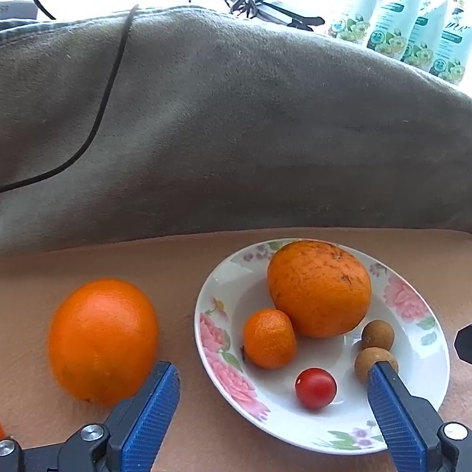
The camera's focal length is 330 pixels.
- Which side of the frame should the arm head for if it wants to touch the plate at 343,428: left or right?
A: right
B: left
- A
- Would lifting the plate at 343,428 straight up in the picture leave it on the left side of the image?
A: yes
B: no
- B
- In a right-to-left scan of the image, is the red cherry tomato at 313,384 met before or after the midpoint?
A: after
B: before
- B
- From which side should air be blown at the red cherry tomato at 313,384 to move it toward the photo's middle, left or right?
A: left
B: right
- B
